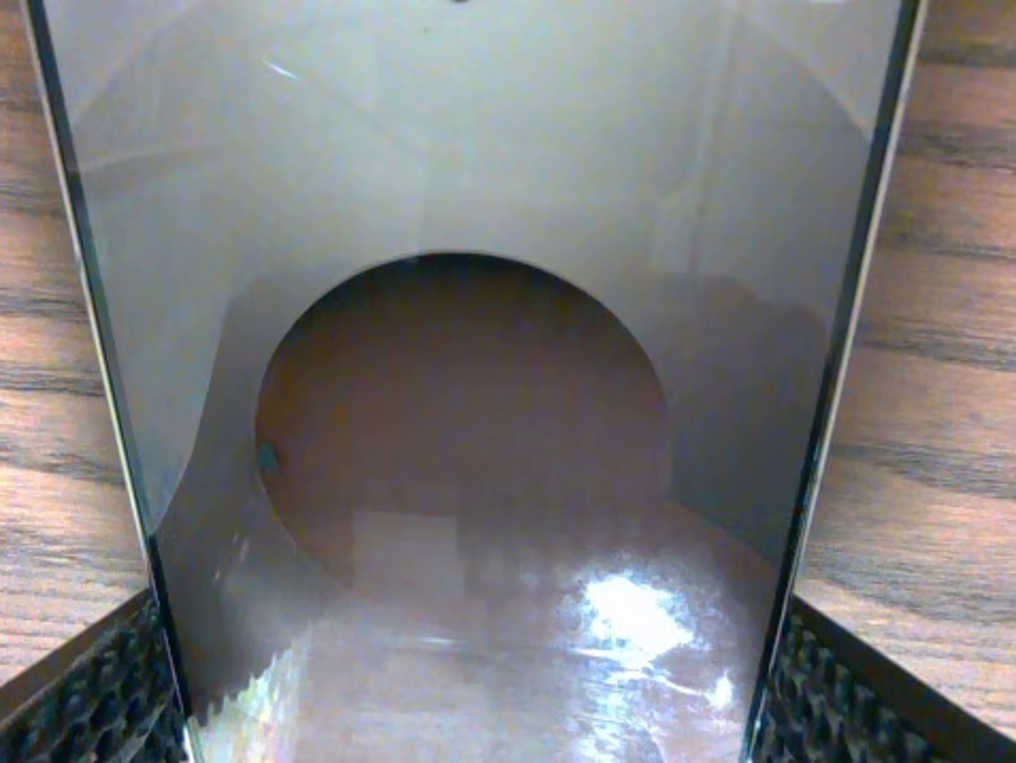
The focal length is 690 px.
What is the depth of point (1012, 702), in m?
0.100
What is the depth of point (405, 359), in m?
0.074
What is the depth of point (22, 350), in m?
0.081
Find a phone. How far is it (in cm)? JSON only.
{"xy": [476, 224], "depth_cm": 6.9}
